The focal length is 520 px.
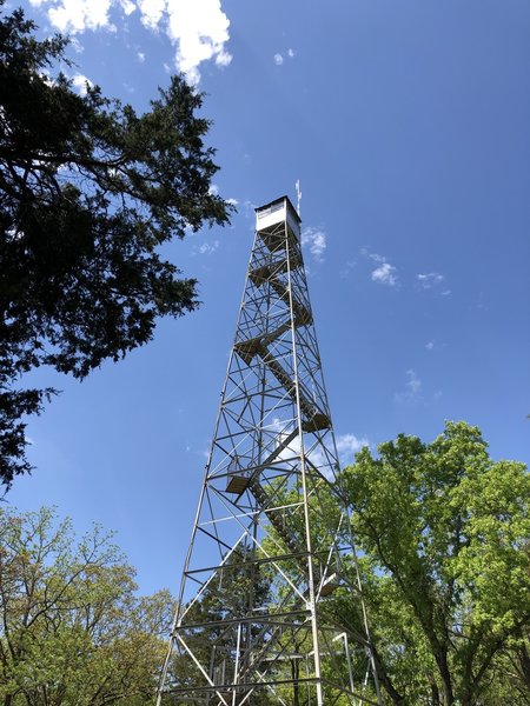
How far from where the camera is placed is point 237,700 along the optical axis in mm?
14281

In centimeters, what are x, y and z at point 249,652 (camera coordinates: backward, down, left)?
(-1185, 679, 36)

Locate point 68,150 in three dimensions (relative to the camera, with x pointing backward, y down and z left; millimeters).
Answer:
(-9805, -3807, 3674)

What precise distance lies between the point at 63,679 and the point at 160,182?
16.4 m

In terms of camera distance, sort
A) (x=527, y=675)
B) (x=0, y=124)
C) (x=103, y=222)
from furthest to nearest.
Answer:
(x=527, y=675)
(x=103, y=222)
(x=0, y=124)

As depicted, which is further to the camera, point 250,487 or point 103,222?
point 250,487

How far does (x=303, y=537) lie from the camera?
17312 mm

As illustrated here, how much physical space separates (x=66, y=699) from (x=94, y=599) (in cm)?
345

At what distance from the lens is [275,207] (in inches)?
802

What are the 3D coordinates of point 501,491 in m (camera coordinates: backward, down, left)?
(-14.83, 3.92, -6.69)

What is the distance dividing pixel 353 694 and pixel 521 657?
13790mm

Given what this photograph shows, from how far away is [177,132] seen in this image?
10.7 metres

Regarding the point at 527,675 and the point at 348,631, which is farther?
the point at 527,675

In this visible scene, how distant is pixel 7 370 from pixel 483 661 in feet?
51.4

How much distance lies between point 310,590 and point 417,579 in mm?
6842

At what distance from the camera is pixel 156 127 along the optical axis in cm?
1066

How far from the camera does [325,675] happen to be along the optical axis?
54.5 feet

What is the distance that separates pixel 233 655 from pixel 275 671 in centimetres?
783

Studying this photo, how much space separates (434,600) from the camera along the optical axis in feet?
51.1

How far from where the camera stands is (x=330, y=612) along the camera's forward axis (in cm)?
1622

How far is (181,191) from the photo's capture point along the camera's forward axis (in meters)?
11.2

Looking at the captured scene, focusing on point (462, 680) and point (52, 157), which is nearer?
point (52, 157)

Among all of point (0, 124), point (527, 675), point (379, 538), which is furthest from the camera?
point (527, 675)
